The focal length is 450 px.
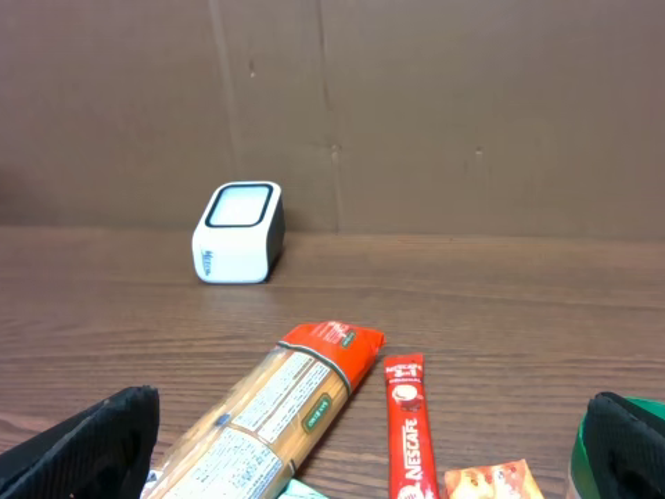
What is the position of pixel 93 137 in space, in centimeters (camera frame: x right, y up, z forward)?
(-36.4, 17.1, 71.7)

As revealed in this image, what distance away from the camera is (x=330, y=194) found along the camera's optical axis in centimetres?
64.0

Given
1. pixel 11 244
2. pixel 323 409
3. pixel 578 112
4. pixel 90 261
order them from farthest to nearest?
1. pixel 11 244
2. pixel 90 261
3. pixel 578 112
4. pixel 323 409

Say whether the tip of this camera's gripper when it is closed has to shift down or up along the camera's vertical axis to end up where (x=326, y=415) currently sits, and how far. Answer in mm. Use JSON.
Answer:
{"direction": "down", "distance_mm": 81}

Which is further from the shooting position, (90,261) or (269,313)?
(90,261)

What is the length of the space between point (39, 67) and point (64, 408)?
0.55 metres

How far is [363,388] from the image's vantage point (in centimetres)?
36.1

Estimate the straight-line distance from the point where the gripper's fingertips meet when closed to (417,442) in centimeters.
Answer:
22.8

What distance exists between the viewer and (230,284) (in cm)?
54.2

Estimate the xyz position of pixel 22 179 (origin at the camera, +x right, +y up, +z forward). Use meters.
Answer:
(-0.516, 0.117, 0.794)

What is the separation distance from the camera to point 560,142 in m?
0.53

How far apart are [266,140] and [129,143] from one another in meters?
0.22

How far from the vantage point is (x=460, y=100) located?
541 mm

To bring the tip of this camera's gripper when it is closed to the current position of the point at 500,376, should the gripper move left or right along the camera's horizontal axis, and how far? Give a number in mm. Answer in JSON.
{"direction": "right", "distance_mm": 129}

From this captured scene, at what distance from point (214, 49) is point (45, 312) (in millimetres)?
379

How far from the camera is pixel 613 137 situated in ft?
1.67

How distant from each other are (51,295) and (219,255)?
21.2cm

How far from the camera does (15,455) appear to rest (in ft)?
0.22

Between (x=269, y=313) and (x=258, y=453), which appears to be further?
(x=269, y=313)

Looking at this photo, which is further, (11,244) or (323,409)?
(11,244)

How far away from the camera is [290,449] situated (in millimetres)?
284

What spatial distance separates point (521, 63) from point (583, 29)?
0.07 meters

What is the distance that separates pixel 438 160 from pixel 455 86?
0.09 meters

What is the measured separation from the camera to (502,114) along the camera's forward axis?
1.751ft

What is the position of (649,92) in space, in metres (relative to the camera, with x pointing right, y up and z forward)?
(0.362, 0.180, 0.480)

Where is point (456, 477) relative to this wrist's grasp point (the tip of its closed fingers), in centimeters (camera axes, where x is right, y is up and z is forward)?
(6.3, -9.6, 15.7)

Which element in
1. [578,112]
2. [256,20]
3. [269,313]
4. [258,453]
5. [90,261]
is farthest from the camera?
[90,261]
